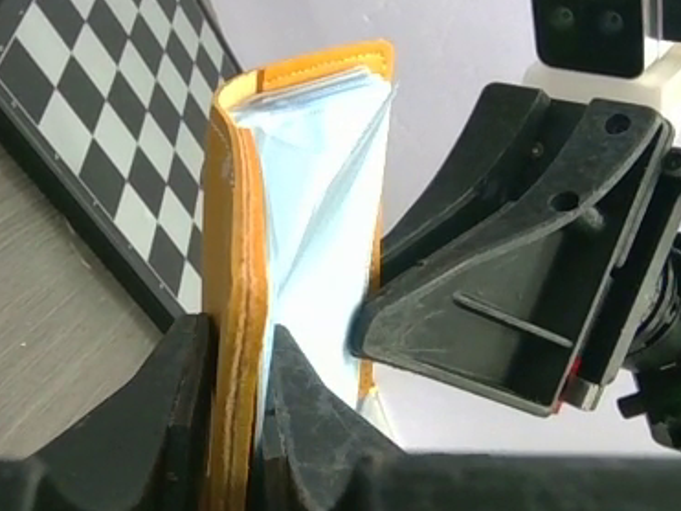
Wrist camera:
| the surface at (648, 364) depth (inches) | 14 |
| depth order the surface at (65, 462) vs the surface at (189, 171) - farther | surface at (189, 171) |
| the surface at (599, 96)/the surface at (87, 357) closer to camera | surface at (599, 96) |
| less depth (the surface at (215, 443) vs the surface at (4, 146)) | surface at (215, 443) |
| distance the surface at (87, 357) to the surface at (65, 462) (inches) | 14 |
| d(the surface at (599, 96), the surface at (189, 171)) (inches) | 13 |
